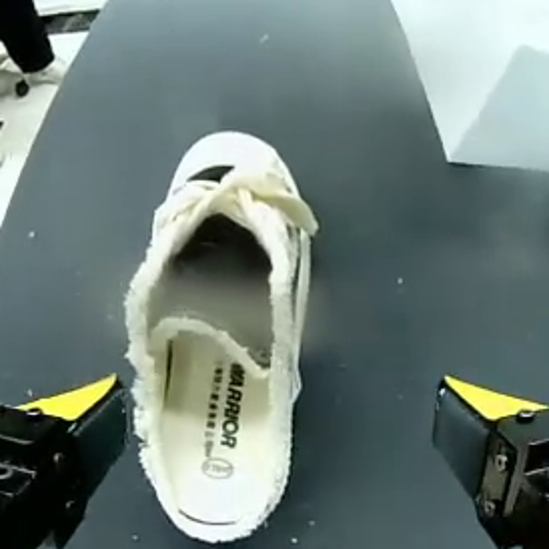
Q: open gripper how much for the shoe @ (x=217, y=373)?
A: ~81 mm
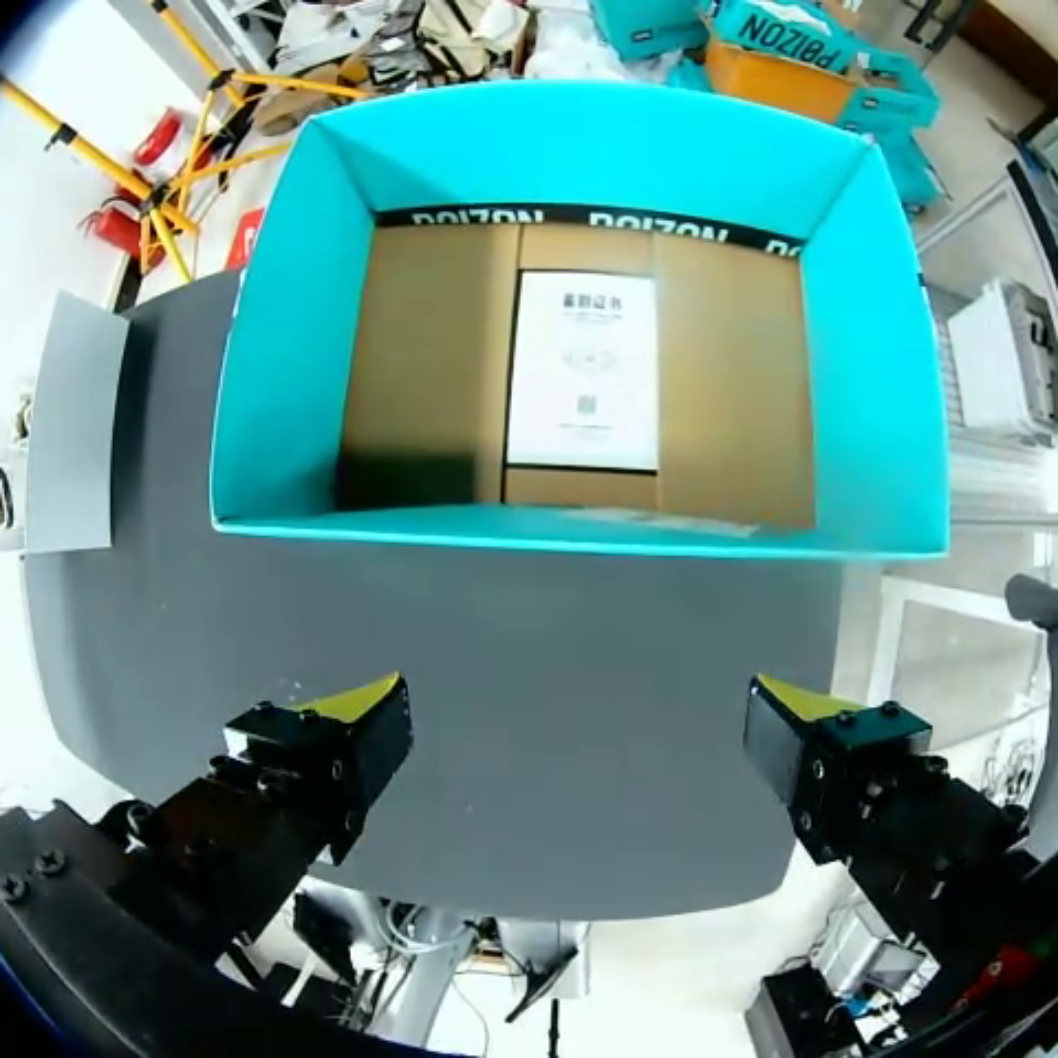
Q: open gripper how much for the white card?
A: ~114 mm
